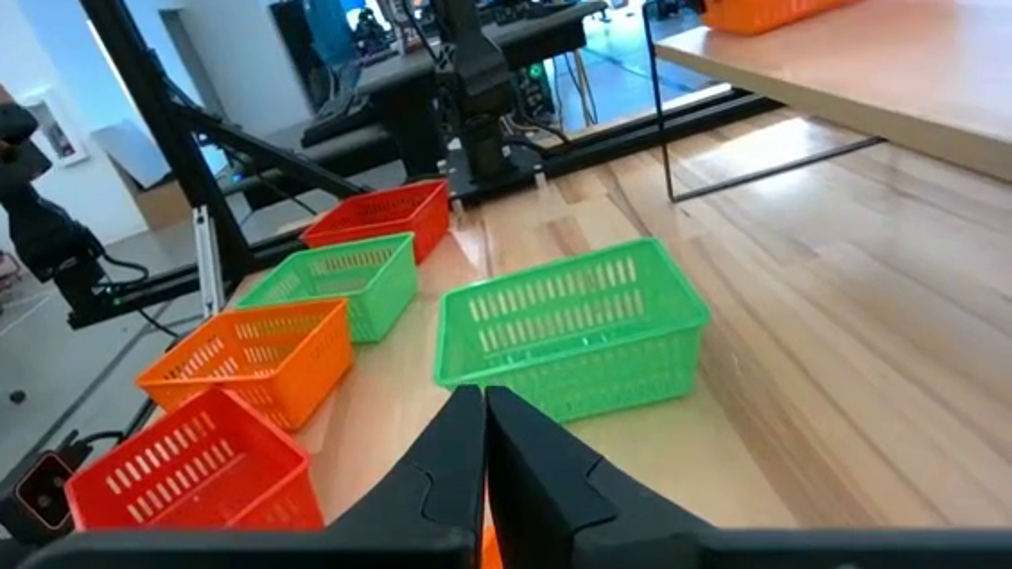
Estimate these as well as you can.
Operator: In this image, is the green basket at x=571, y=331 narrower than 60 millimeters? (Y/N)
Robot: N
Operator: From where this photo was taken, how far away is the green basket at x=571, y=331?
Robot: 0.408 meters
